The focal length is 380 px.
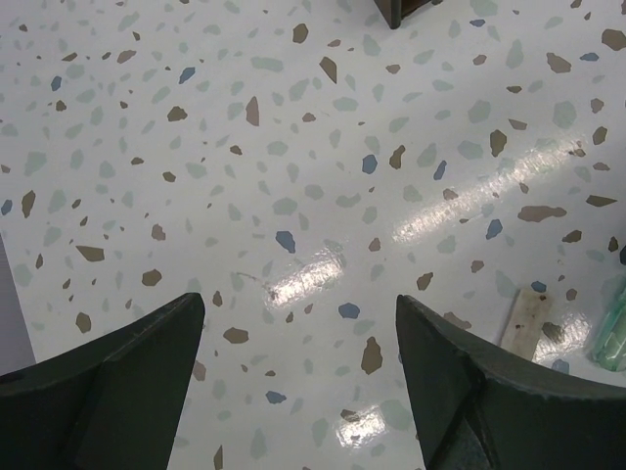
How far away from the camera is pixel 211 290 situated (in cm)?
31.3

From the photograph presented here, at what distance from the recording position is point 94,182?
352mm

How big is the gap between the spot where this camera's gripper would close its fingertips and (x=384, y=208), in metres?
0.163

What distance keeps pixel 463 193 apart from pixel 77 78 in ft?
1.244

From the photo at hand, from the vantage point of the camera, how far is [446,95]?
0.969ft

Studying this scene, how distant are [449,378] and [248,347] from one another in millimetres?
234

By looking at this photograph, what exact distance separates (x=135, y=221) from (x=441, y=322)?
0.305 metres

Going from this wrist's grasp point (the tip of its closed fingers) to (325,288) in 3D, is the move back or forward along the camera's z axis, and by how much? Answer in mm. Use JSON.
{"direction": "forward", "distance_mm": 145}

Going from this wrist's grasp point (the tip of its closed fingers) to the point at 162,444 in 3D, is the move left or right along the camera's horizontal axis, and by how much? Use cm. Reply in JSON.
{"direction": "left", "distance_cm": 3.7}

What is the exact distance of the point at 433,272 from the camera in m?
0.279

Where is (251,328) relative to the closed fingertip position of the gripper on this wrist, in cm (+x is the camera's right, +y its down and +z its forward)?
(-4.5, 4.7, 15.3)

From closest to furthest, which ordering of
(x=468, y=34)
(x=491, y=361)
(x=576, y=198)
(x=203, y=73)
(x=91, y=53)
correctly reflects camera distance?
1. (x=491, y=361)
2. (x=576, y=198)
3. (x=468, y=34)
4. (x=203, y=73)
5. (x=91, y=53)

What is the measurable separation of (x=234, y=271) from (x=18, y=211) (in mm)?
236

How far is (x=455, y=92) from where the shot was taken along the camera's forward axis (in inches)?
11.58

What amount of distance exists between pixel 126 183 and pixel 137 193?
0.016m

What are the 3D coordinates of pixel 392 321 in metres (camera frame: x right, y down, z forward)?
(0.054, 0.061, 0.280)

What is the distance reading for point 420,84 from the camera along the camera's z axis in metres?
0.301

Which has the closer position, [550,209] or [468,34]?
[550,209]

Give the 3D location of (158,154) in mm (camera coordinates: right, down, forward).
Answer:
(-144, -76, 342)

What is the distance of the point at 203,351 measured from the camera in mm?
307

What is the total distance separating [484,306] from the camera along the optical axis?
0.268m

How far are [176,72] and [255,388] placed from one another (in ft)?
0.942

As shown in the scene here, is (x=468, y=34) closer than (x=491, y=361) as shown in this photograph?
No

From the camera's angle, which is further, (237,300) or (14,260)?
(14,260)

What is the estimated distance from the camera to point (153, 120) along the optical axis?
349mm

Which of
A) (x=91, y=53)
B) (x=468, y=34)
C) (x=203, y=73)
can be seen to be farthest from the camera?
(x=91, y=53)

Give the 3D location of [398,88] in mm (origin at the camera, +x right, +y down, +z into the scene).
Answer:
(64, -120, 304)
